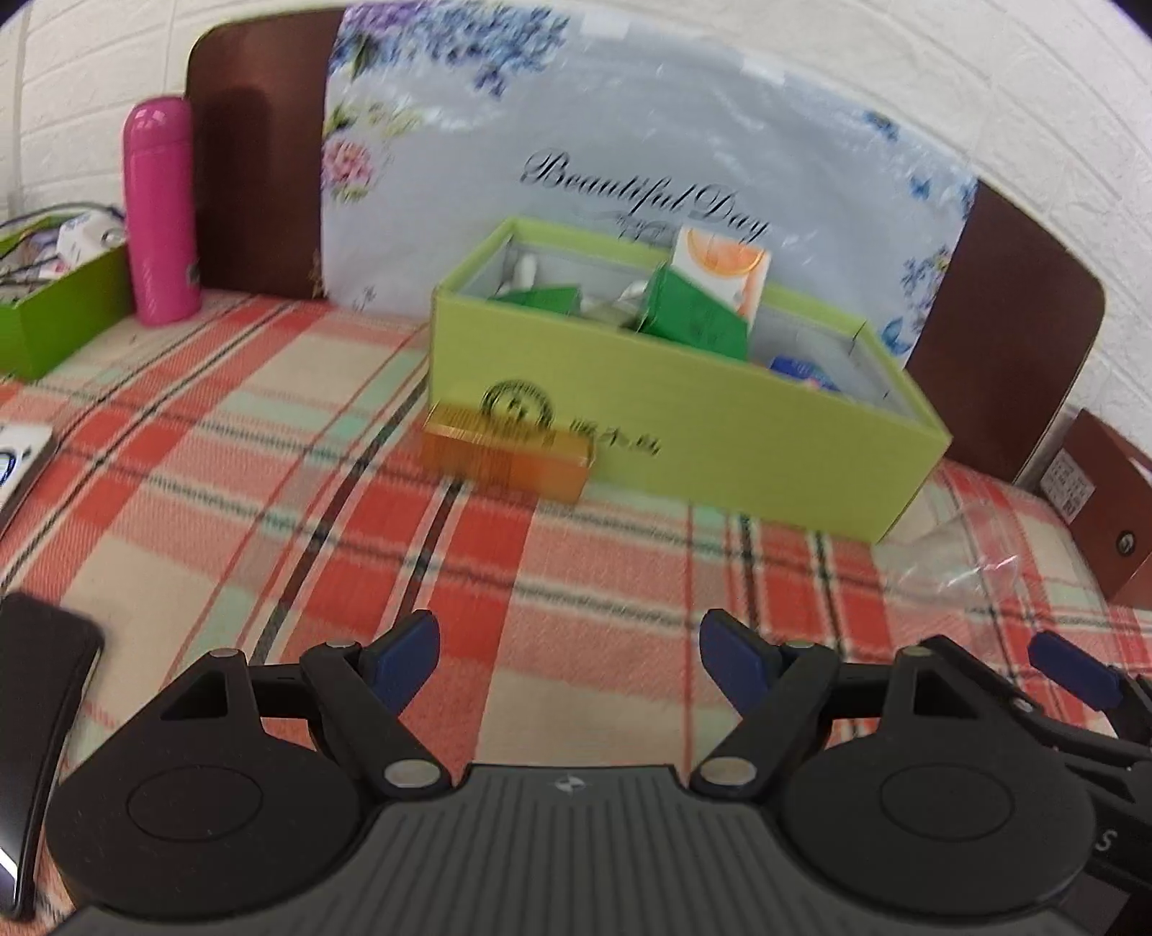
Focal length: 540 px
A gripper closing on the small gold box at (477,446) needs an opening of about 3.3 centimetres.
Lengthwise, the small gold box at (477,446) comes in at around 8.2 centimetres.
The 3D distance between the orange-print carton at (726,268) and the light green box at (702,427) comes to 14.4 centimetres.
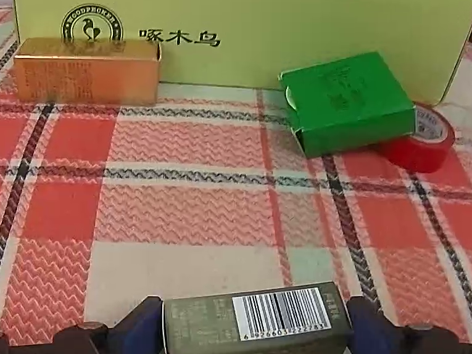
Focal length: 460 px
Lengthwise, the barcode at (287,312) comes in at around 2.8 centimetres.
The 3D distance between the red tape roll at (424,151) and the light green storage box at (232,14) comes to 12.9 centimetres.
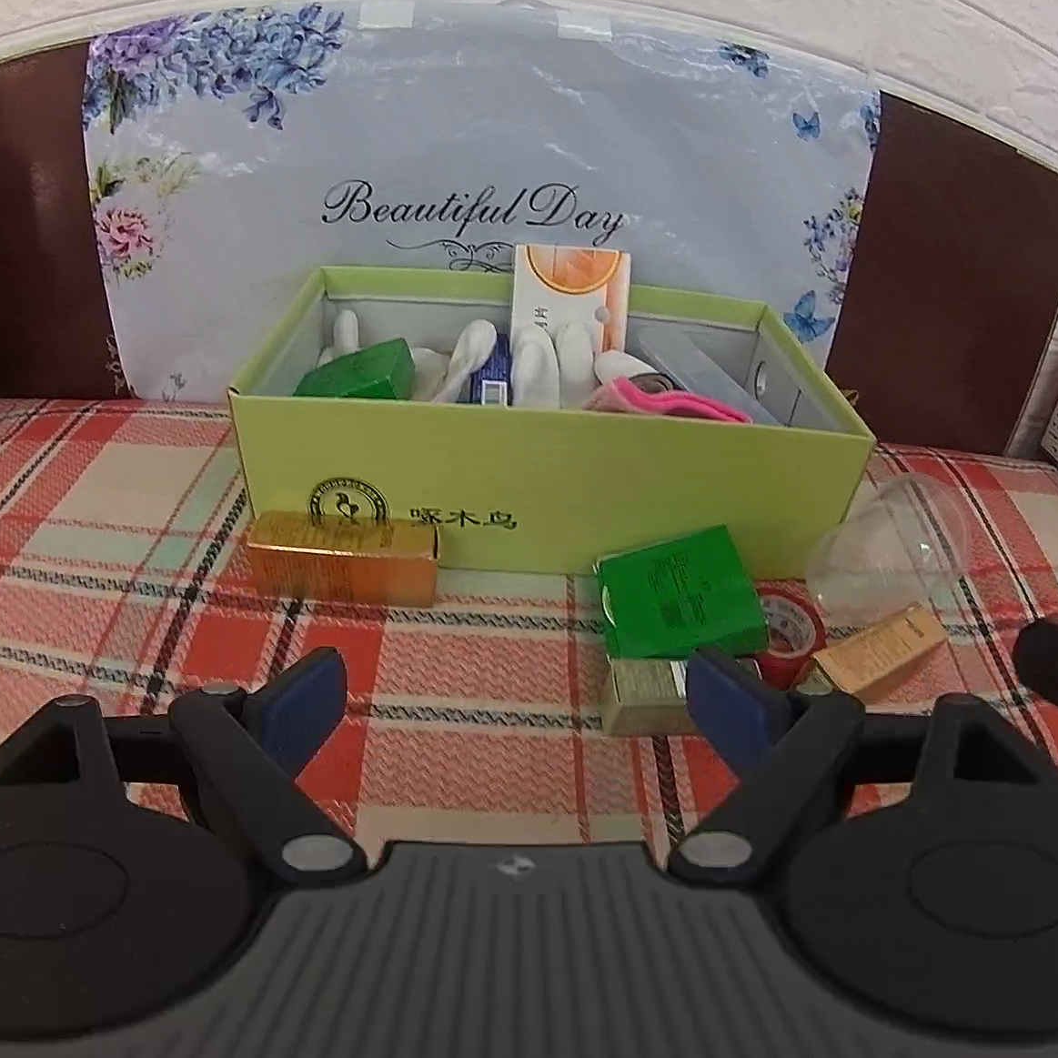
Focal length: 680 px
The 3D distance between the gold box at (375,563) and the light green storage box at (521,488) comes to 6.8 centimetres.
